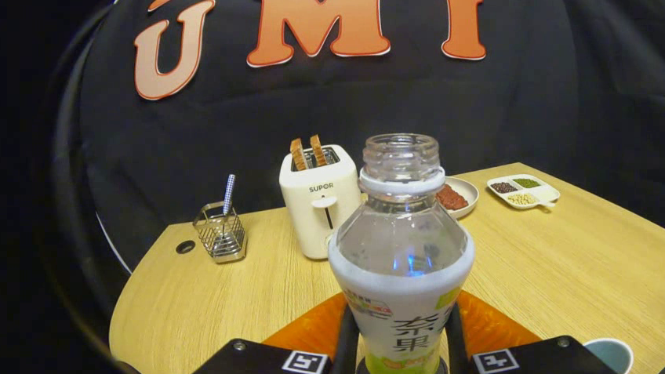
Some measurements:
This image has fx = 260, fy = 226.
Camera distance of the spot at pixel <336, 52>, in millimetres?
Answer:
Close to 539 mm.
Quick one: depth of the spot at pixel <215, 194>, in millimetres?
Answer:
Somewhere near 648 mm.
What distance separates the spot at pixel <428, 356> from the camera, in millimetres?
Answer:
About 113 mm.
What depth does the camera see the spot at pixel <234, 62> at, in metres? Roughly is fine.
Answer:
Close to 0.53 m.
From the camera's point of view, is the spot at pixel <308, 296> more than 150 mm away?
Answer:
Yes
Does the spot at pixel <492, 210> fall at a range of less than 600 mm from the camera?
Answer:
Yes
